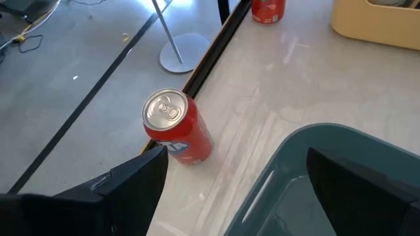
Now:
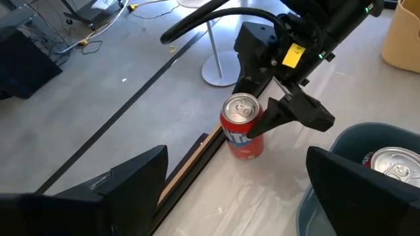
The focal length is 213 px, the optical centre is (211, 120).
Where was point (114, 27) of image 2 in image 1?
[54, 18]
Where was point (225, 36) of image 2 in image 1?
[181, 17]
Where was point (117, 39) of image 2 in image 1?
[60, 31]
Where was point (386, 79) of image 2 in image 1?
[337, 53]
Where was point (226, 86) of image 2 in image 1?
[188, 72]
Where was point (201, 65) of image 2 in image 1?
[159, 52]
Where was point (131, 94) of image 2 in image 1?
[85, 93]
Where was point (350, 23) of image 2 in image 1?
moved
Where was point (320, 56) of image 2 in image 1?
moved
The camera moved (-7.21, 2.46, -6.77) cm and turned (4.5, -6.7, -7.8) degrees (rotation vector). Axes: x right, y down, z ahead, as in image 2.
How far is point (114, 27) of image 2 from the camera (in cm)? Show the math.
Same point in image 1: (54, 18)
Lens distortion: small
Corrected for the turn = (54, 18) rotated by (-4.5, 6.7, 7.8) degrees = (106, 28)
Parallax in x = 106 - 114 = -8 px, too small to triangulate
Depth by eye ~ 279.5 cm
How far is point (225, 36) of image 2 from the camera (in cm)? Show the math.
Same point in image 1: (181, 17)
Lens distortion: small
Corrected for the turn = (181, 17) rotated by (-4.5, 6.7, 7.8) degrees = (219, 36)
Parallax in x = 219 - 225 = -6 px, too small to triangulate
Depth by eye ~ 215.8 cm
